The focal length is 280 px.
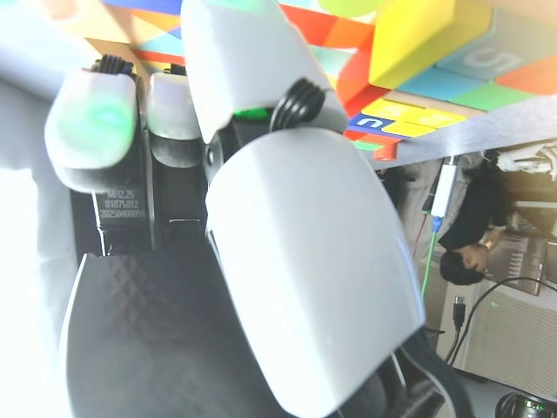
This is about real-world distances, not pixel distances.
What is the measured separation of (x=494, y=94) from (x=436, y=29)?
6.4cm

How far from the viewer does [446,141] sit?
360 mm

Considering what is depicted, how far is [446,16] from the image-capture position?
8.6cm

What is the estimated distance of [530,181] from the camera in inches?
48.69

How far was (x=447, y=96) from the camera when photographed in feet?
0.461

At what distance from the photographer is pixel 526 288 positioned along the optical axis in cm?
156.0

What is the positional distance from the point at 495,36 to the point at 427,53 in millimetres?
23

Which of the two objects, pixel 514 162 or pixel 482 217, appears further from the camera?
pixel 482 217

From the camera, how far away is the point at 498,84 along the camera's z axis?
119mm

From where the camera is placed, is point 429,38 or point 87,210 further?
point 87,210

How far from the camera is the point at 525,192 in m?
1.264

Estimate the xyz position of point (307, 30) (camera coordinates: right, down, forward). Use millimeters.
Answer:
(15, -107, 149)

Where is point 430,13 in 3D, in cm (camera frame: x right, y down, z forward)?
(5.3, -7.5, 9.4)

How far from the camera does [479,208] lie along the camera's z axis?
132.6 centimetres

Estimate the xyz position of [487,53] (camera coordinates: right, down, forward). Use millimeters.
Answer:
(78, -64, 98)

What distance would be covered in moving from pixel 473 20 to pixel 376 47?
56 mm

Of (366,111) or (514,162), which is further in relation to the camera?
(514,162)

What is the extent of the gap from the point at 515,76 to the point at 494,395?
530mm

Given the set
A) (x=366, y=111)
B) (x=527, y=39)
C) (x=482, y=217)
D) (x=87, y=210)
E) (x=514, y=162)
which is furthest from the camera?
(x=482, y=217)

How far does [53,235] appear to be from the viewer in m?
0.372

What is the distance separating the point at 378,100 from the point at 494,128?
21.4 centimetres

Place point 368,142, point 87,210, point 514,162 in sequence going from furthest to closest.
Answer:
point 514,162 → point 87,210 → point 368,142
